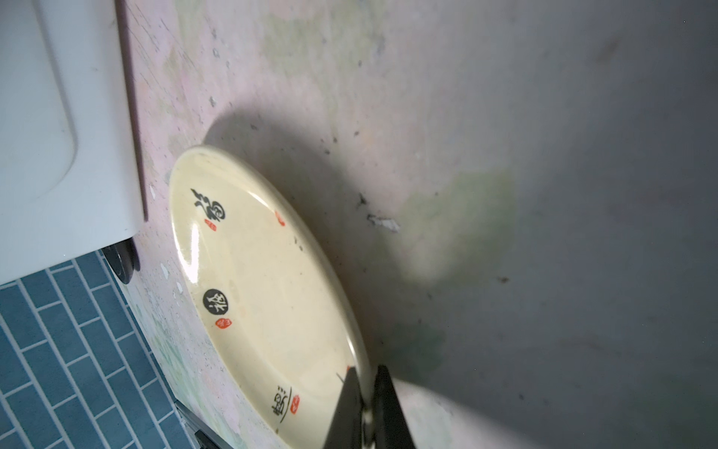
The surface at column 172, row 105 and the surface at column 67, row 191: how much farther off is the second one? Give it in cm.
roughly 2.7 cm
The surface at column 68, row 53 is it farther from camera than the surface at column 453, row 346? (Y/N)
Y
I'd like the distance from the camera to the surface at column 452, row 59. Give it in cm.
roughly 5.4 cm
